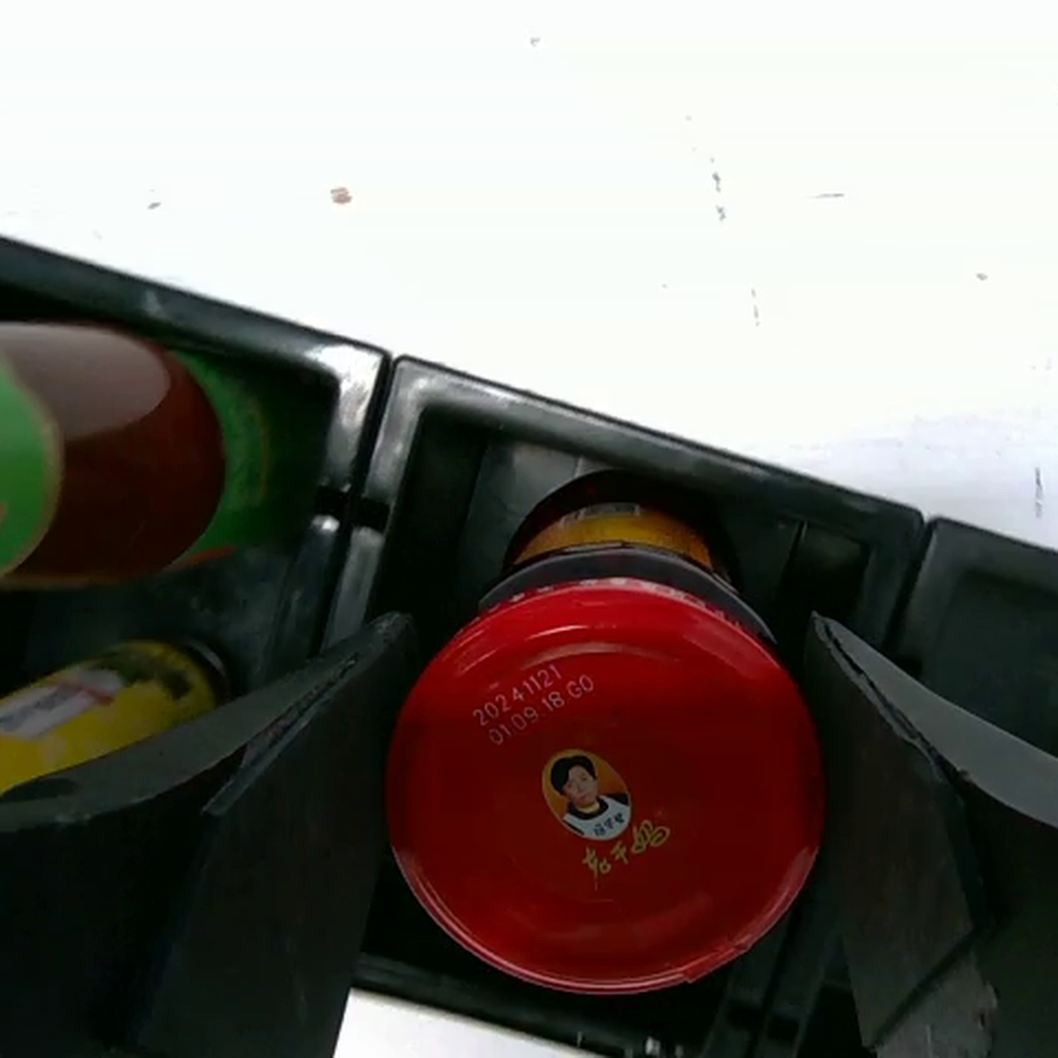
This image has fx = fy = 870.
**Question:** Check whether the width of the red-lid jar is under 4 inches.
**Answer:** yes

**Question:** Camera distance of the red-lid jar, in inches?
**Answer:** 4.7 inches

